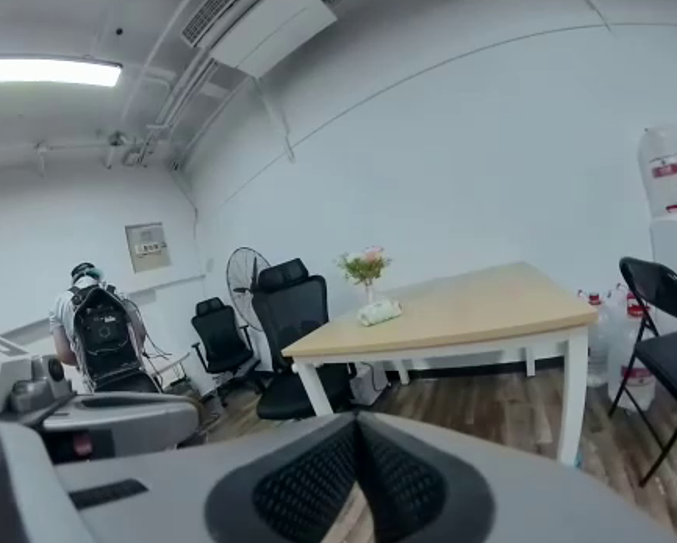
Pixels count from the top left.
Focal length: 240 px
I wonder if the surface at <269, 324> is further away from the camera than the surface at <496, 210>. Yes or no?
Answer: Yes.
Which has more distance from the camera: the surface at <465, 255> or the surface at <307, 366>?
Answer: The surface at <465, 255>.
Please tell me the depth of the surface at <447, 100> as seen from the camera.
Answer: 1.25 m.
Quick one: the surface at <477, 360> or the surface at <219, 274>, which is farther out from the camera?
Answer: The surface at <219, 274>.
